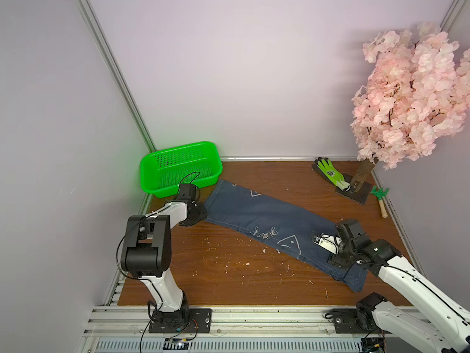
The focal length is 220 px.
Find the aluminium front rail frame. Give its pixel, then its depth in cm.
(233, 328), 74.3 cm
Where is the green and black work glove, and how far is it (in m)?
(340, 181), 1.104 m
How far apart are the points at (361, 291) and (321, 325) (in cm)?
19.3
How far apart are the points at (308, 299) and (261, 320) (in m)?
0.18
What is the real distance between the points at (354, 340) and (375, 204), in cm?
57.6
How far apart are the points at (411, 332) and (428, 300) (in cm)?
13.7
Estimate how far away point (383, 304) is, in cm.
64.2
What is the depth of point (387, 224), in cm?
98.1
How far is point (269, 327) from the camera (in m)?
0.74
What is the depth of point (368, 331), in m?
0.72
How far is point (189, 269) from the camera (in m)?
0.87
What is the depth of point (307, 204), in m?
1.05
